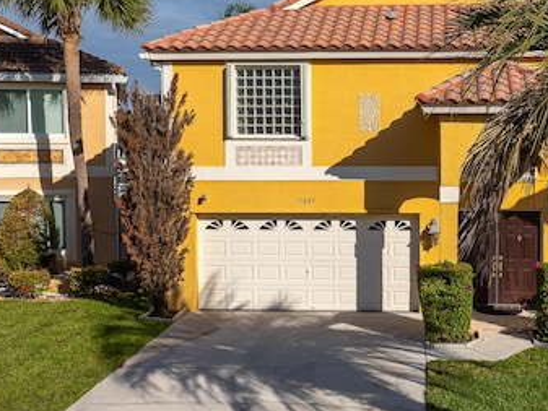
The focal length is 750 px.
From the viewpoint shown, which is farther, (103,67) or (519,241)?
(103,67)

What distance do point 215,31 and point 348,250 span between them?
18.8 feet

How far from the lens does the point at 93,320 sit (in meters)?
15.7

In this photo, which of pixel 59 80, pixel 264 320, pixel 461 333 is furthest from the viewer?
pixel 59 80

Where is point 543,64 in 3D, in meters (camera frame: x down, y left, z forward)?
(-1.20, -2.28, 6.09)

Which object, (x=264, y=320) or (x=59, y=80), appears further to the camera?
(x=59, y=80)

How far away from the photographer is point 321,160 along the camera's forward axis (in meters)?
16.3

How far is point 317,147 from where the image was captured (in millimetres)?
16247

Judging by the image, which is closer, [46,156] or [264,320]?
[264,320]

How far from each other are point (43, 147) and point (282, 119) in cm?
752

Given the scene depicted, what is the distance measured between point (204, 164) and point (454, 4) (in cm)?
710

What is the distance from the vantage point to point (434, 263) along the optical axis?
46.0 feet

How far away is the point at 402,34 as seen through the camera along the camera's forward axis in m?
16.2

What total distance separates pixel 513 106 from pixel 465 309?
6.81 meters

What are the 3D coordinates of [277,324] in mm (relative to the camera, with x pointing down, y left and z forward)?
(2450, -82, 15460)

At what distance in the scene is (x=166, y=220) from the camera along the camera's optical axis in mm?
15739

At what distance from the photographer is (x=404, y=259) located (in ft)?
53.3

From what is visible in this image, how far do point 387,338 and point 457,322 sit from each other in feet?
4.85

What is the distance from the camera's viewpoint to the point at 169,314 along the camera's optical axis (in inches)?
646

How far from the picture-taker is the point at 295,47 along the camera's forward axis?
52.2 ft

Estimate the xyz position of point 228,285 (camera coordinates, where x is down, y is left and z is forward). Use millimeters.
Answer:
(1792, 998, 16985)

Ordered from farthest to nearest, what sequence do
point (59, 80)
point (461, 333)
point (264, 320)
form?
point (59, 80)
point (264, 320)
point (461, 333)

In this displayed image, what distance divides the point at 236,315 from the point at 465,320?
5370mm
